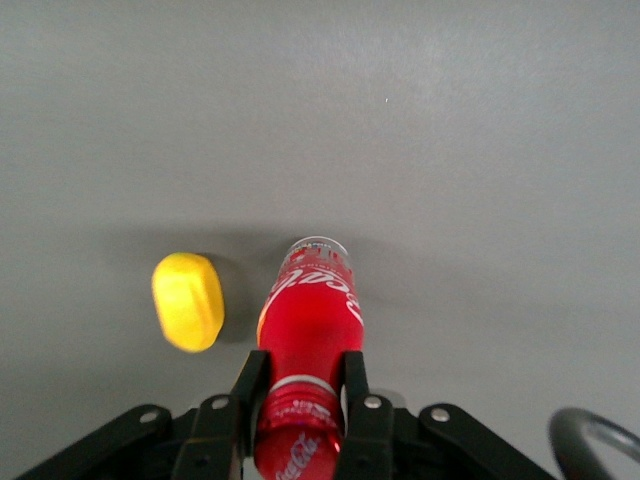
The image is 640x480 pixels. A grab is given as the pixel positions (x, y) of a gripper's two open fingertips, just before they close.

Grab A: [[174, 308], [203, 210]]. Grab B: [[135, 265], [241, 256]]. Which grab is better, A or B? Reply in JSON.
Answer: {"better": "B", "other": "finger_hits_object"}

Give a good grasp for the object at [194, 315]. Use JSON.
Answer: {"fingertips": [[149, 310], [242, 280]]}

